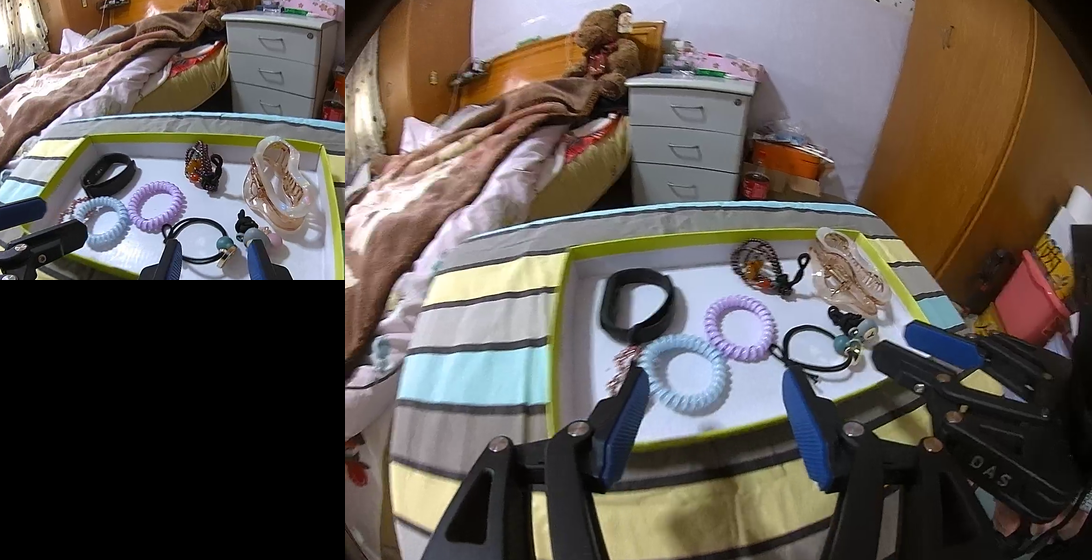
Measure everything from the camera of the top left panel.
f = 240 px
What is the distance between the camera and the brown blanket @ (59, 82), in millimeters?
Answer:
~1013 mm
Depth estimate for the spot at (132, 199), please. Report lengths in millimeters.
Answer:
~221 mm
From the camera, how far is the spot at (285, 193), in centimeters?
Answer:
~16.4 cm
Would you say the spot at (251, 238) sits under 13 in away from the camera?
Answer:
yep
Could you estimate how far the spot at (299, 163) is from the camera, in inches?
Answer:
~8.4 in
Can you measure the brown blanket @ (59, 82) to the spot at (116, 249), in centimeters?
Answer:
~102.9 cm
